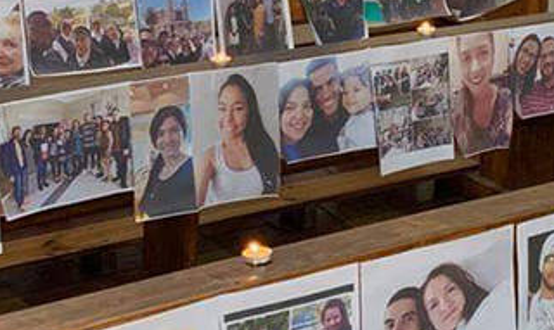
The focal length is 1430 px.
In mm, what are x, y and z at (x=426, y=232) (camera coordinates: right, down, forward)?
(311, 140, 2963)

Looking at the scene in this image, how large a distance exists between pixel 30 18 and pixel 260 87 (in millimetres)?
941

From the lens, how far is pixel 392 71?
4.33m

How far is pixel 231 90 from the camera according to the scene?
158 inches

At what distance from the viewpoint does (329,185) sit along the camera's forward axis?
4.88 metres

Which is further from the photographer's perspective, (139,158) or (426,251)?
(139,158)

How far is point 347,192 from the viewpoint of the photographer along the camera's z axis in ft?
15.9

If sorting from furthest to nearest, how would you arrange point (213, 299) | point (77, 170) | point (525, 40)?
1. point (525, 40)
2. point (77, 170)
3. point (213, 299)

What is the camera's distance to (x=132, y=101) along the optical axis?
387 centimetres

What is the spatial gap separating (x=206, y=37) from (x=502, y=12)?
1697 mm

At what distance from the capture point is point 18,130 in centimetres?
378

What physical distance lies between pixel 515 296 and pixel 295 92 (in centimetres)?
129

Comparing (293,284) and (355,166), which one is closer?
(293,284)

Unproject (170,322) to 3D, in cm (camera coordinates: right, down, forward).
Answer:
(-19, 29, 260)

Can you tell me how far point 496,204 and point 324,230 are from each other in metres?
1.95

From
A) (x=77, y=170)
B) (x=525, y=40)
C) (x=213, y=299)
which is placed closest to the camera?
(x=213, y=299)

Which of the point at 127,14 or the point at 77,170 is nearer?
the point at 77,170

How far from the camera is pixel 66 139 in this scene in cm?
387

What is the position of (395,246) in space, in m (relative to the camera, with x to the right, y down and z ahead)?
(0.24, 0.16, 2.88)

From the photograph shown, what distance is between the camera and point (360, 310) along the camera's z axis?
2857mm

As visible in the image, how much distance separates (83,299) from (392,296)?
64 cm

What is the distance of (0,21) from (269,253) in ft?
6.80

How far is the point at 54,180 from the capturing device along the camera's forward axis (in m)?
3.89
